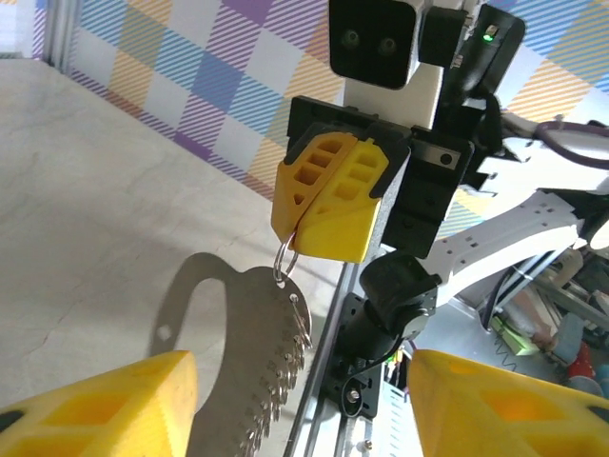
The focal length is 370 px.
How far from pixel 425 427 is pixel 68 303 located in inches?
14.83

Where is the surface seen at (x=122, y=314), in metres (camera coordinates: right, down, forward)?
(-0.181, 0.087, 0.379)

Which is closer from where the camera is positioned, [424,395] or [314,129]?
[424,395]

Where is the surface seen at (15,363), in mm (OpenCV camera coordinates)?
(-230, 108, 300)

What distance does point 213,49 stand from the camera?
713 mm

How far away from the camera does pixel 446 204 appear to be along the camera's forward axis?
0.657ft

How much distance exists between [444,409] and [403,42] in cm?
15.1

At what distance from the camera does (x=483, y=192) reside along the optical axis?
0.292 m

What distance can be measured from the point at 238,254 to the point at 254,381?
1.280 feet

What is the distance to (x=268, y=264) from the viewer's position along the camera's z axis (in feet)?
1.839

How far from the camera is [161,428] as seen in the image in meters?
0.073

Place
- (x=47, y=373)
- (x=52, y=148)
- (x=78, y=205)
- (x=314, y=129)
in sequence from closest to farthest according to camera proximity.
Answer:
(x=314, y=129) < (x=47, y=373) < (x=78, y=205) < (x=52, y=148)

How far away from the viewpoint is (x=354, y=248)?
0.162 meters

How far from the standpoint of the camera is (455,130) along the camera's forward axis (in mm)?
277

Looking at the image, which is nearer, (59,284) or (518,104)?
(59,284)

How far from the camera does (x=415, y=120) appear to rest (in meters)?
0.200

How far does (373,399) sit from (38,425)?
0.432 meters
